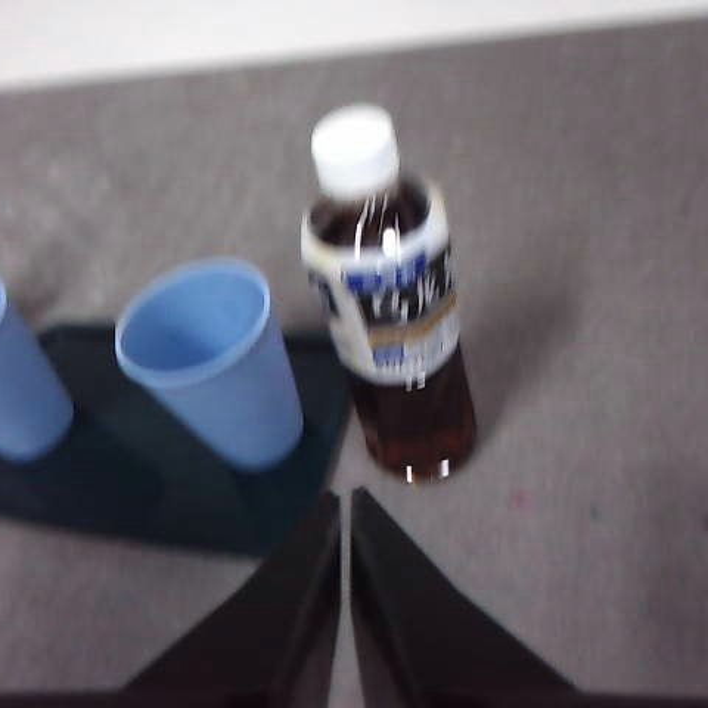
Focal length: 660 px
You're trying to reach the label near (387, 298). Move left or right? right
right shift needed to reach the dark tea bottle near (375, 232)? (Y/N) Y.
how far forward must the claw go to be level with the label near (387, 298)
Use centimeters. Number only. 14.8
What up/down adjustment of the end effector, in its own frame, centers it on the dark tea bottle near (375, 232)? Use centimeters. 2.4 up
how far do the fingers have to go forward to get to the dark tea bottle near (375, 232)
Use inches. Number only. 5.7
